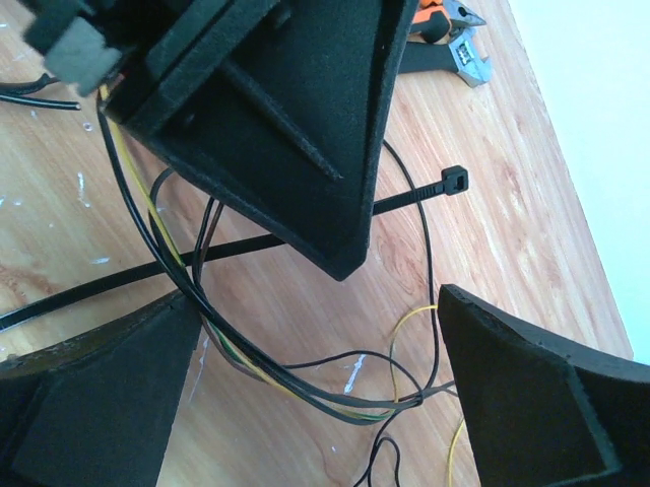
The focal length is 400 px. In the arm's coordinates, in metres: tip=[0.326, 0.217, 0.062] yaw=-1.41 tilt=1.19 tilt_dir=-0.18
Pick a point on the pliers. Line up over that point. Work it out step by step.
Pliers: at (439, 17)
Where the gripper would land: (247, 297)
Gap right in the image ≈ 0.129 m
Gap up in the image ≈ 0.202 m
Image right, in the arm's axes = (cos(yaw), sin(yaw)) = (cos(-1.41), sin(-1.41)) = (0.160, -0.987)
Image up, in the arm's axes = (-sin(yaw), cos(yaw)) = (0.987, 0.160)
Move = gap right × image right + gap up × image up = 0.129 × (0.160, -0.987) + 0.202 × (0.987, 0.160) = (0.220, -0.095) m
Goal = tip + move = (0.326, 0.217) + (0.220, -0.095) = (0.546, 0.122) m
Distance to move = √(0.220² + (-0.095)²) = 0.240 m
Lined up to begin with (within 0.02 m)? 0.240 ≥ 0.02, so no
